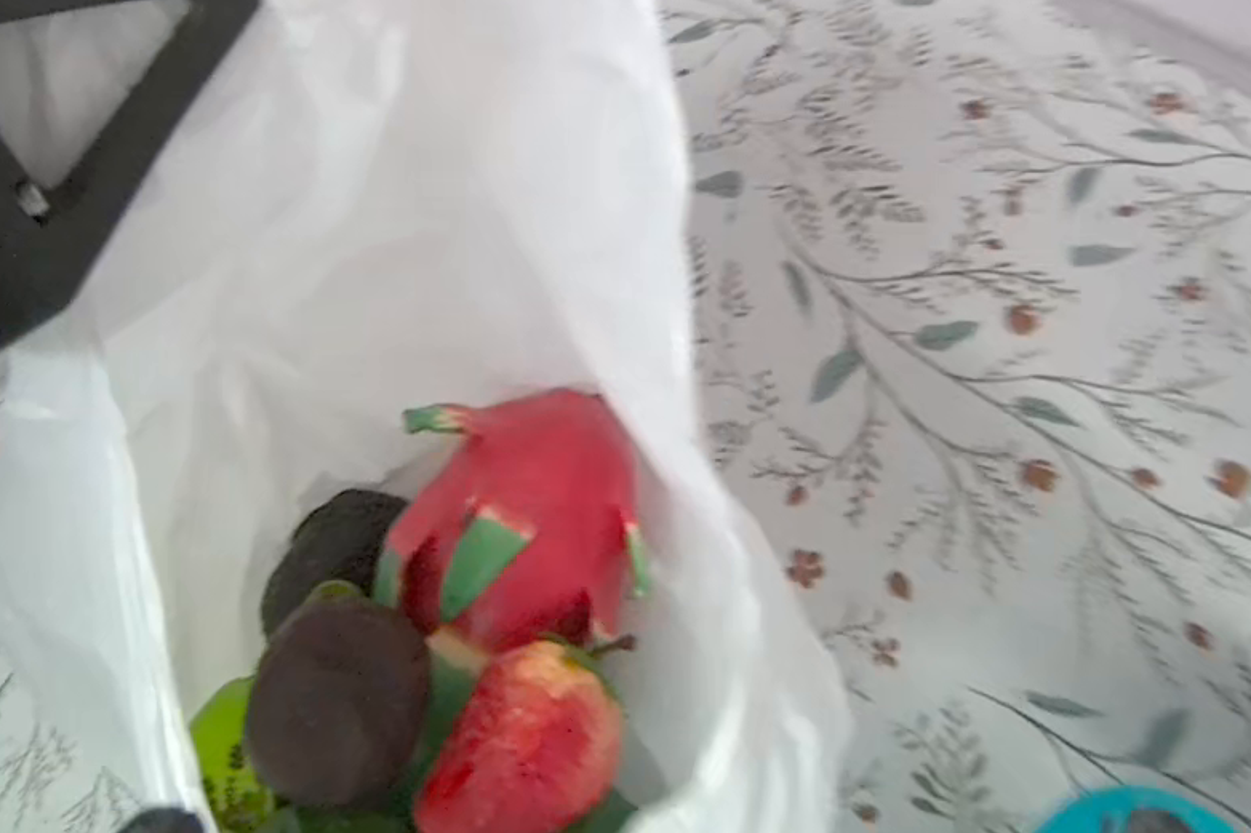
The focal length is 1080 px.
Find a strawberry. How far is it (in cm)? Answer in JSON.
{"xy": [523, 755], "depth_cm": 33.7}
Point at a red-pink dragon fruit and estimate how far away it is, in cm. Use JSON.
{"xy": [523, 523], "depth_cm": 39.0}
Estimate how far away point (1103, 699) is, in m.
0.400
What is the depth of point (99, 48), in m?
0.222
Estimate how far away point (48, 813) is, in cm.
46.2
